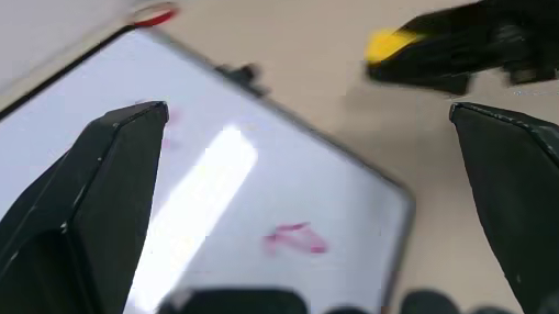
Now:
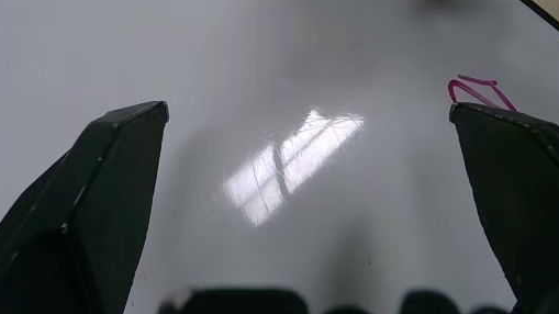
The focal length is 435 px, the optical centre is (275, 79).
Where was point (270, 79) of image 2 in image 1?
hidden
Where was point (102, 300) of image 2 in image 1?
on the gripper
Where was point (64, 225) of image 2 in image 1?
on the gripper
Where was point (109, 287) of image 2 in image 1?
on the gripper
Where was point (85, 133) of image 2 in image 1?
on the gripper
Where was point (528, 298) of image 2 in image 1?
on the gripper
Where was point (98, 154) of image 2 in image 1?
on the gripper
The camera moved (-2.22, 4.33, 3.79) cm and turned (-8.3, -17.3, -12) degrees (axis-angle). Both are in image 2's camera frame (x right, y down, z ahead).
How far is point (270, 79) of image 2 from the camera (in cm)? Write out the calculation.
Match in image 1: hidden, so can't triangulate
Estimated depth ≈ 15.6 cm
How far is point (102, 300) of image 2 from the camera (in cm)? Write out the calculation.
Match in image 1: it moves with the camera, so can't triangulate
Estimated depth ≈ 6.7 cm
